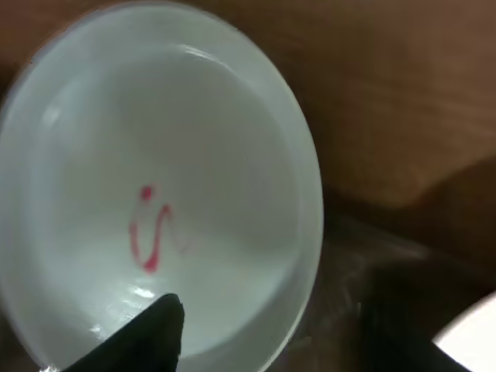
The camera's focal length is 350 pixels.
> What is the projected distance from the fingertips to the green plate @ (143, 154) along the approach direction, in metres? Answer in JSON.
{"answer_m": 0.099}
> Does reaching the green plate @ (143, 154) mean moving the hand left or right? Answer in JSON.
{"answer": "left"}
